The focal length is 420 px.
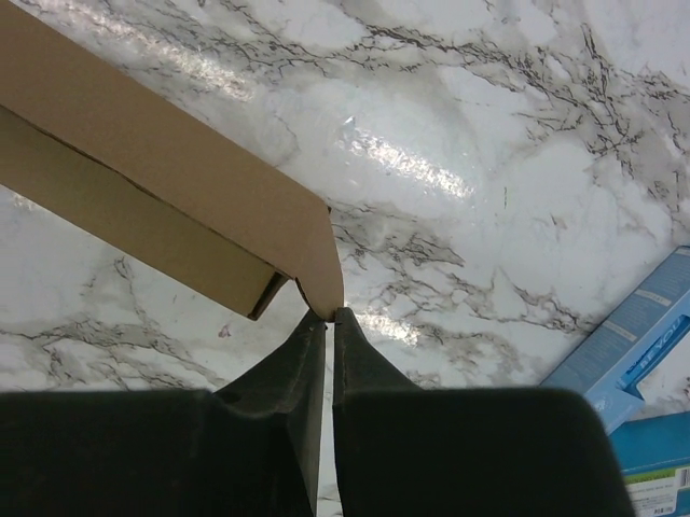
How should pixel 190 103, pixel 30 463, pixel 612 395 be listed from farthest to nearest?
pixel 612 395 → pixel 190 103 → pixel 30 463

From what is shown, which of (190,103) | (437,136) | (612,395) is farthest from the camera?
(612,395)

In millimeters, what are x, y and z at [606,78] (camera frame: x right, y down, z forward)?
(155, -110, 251)

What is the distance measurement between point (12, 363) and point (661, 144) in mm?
420

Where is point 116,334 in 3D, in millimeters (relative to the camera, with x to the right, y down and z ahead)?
(-138, 44, 251)

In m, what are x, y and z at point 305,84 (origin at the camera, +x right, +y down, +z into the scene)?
(-0.023, -0.097, 0.231)

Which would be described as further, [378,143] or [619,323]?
[619,323]

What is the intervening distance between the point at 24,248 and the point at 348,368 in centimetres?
23.2

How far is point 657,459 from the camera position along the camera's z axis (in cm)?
27.9

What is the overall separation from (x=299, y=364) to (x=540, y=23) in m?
0.247

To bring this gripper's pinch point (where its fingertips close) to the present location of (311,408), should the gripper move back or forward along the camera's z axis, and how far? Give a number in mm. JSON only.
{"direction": "back", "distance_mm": 51}

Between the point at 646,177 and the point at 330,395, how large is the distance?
24.9 cm

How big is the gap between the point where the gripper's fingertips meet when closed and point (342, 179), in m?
0.118

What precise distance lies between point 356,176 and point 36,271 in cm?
19.0

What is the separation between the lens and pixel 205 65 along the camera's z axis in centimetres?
22.3

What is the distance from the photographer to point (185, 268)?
6.98 inches

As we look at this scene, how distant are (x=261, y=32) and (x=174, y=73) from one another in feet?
0.167

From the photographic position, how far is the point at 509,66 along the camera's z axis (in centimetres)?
24.3

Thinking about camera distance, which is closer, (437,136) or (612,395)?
(437,136)

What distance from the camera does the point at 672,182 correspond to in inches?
10.76

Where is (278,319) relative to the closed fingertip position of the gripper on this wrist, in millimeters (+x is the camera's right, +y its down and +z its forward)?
(-37, 17, 112)

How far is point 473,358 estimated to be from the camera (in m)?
0.285

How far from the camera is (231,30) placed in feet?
0.723

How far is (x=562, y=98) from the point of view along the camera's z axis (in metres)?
0.251

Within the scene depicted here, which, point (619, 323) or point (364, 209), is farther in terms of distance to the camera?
point (619, 323)

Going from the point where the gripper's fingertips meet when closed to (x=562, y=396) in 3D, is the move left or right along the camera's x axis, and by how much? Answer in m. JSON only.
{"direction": "right", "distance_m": 0.023}

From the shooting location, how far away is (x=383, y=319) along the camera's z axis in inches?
10.63
